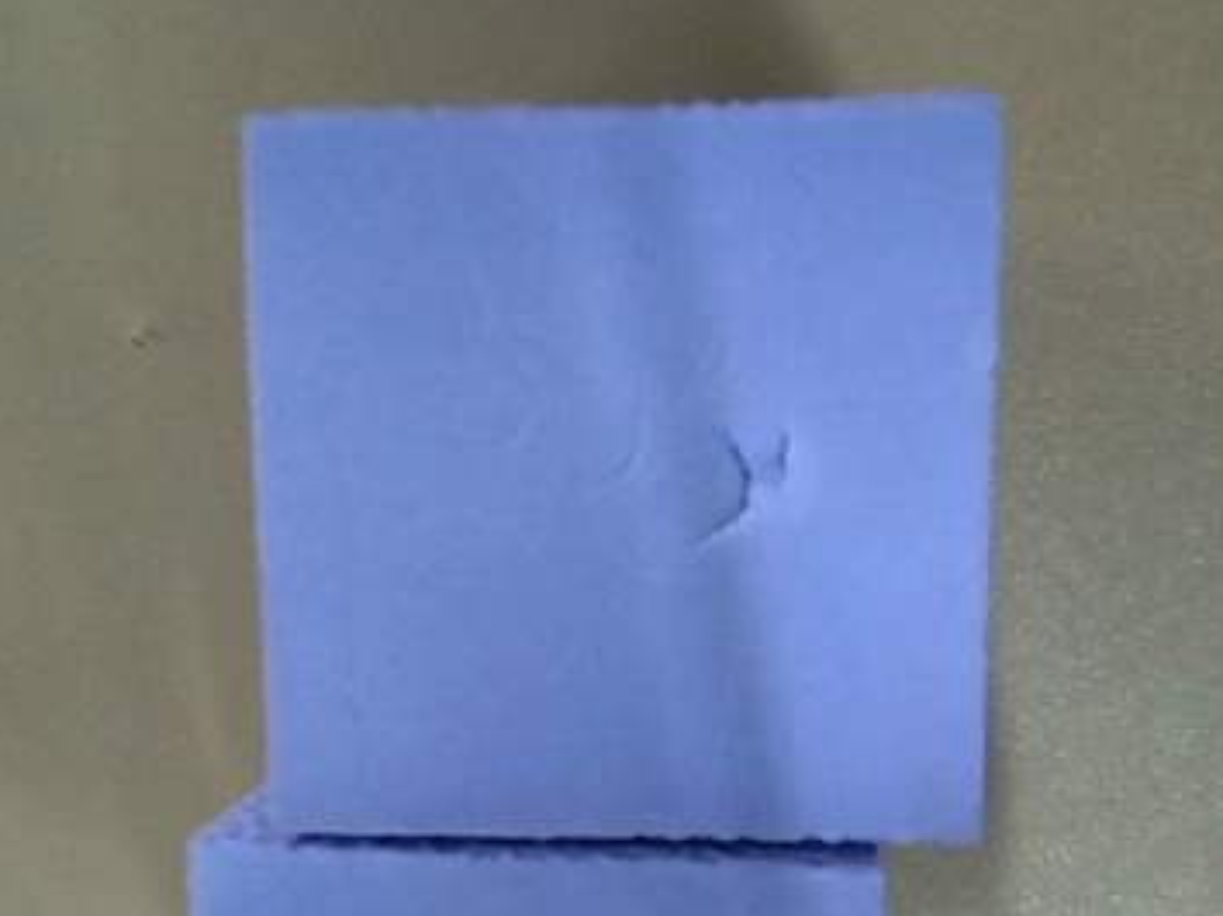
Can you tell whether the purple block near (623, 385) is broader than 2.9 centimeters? yes
